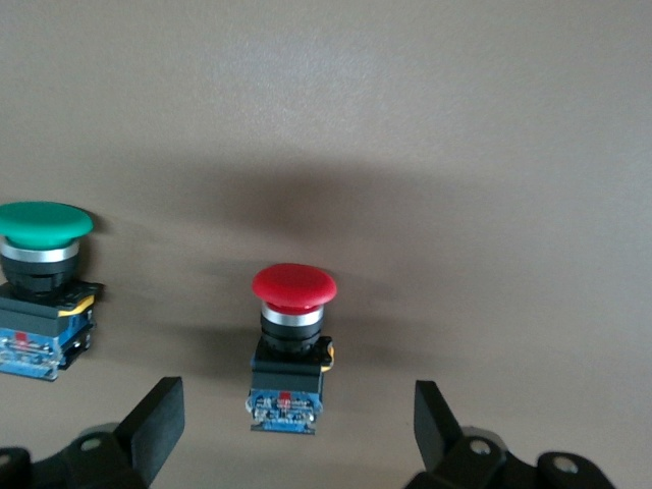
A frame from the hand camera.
**Question:** Quick check: how far is the surface at (168, 144) from the red button located at (293, 306)? (Unit: meters) A rough figure will do. Tell me briefly.
**Answer:** Best guess: 0.10 m.

**Question:** Does the red button located at (293, 306) appear closer to the camera than the surface at (413, 383) in this picture?
**Answer:** Yes.

**Question:** How far is the green-capped button located at (42, 229) from me, looking through this camera? (Unit: meters) A rough figure will do. Tell me briefly.
**Answer:** The depth is 0.16 m.

**Question:** What distance is the surface at (526, 451) from the camera at? (Unit: meters) A rough figure will do. Tell me briefly.
**Answer:** It's about 0.23 m away.

**Question:** What depth does the camera see the surface at (526, 202) at? (Unit: meters) A rough figure will do. Tell me briefly.
**Answer:** Around 0.19 m.

**Question:** Camera distance of the surface at (88, 215)? (Unit: meters) A rough figure will do. Tell me briefly.
**Answer:** Depth: 0.19 m.

**Question:** how far is the surface at (413, 383) from the green-capped button located at (42, 229) in real life
(Unit: meters) A rough figure will do. Tell me briefly.
**Answer:** About 0.19 m, straight-line.

**Question:** Tell me how far it is between the surface at (88, 215) and the surface at (447, 224). (Unit: meters) A rough figure will do. Tell me briefly.
**Answer:** They're about 0.18 m apart.

